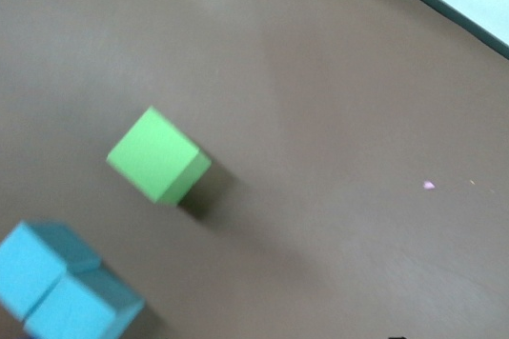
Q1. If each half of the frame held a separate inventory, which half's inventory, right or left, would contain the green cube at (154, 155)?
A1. Left.

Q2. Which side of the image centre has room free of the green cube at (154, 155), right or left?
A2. Right.

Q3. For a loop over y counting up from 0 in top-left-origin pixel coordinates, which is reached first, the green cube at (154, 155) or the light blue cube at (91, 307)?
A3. The green cube.

